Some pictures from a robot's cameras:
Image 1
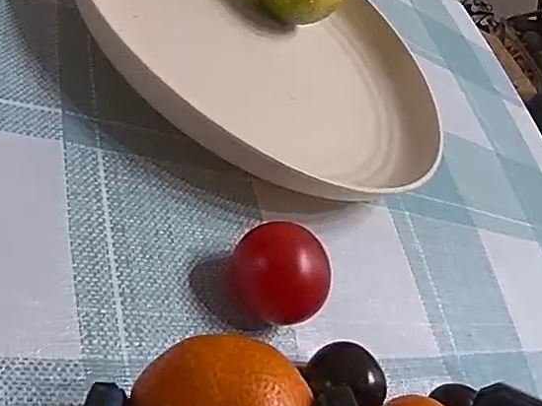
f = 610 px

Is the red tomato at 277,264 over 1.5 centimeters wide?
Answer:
yes
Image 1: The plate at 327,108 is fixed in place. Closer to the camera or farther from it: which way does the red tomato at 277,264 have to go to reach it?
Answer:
farther
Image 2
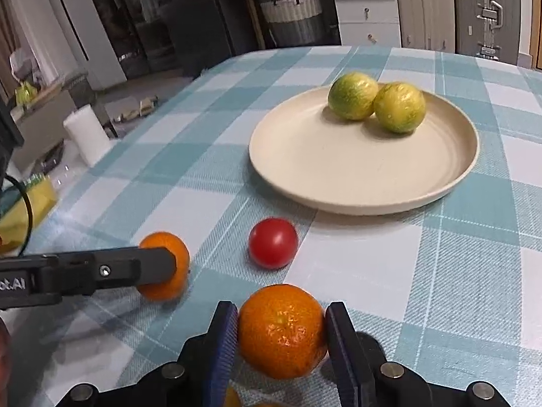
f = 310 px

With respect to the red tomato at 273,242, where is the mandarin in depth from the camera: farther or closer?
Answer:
closer
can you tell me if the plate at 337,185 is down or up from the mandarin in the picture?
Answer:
up
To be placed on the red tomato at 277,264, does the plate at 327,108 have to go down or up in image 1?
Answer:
down
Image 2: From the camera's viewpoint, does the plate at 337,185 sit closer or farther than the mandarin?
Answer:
farther
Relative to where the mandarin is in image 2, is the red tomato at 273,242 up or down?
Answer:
up
